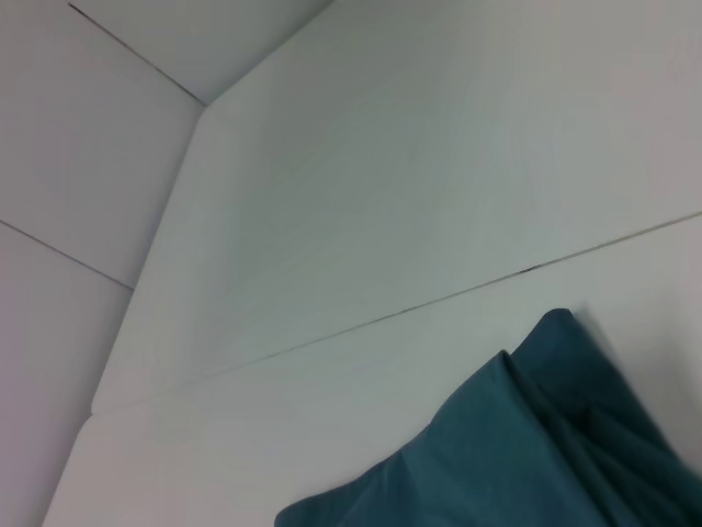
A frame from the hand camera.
Please tell me the depth of the point at 525,233 as seen from the camera. Roughly is fine. Say it as you would aloud.

forty-seven centimetres

distance camera the point at 513,100
Roughly is fine. Say it as you would aloud.

fifty-five centimetres

Which of these is closer to the viewer: the point at 428,352 or the point at 615,427?

the point at 615,427

